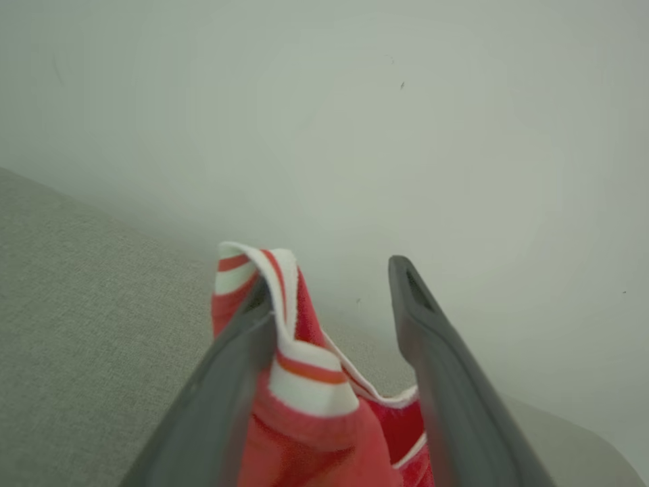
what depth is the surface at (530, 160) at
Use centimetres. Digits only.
45.7
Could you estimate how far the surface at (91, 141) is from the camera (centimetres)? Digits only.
44.2
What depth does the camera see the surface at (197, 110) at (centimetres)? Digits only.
42.7
